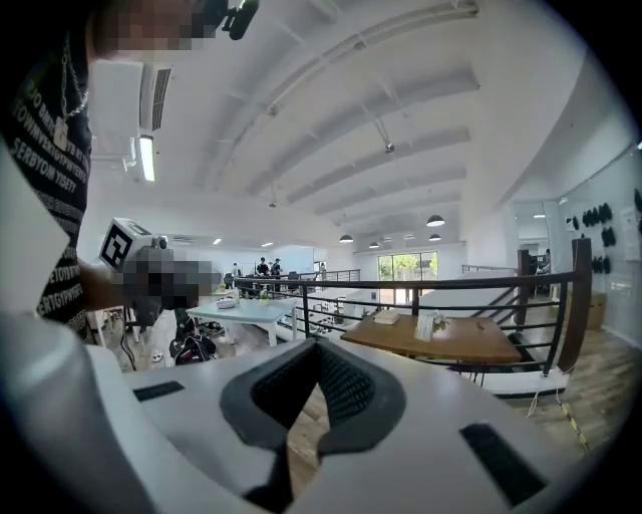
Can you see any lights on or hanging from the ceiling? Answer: Yes, there are several.
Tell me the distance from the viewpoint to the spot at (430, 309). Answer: Roughly 1.11 m.
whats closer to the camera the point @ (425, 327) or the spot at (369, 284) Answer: The point @ (425, 327).
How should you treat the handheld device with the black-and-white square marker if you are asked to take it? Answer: Grip it gently, keeping the marker uncovered.
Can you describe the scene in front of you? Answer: You are in a large, bright indoor workspace with a curved white ceiling and wood-look flooring. A person in a black shirt with white lettering stands at the left, and beyond your gripper there are work tables and dark railings. More people and some windows can be seen in the far background.
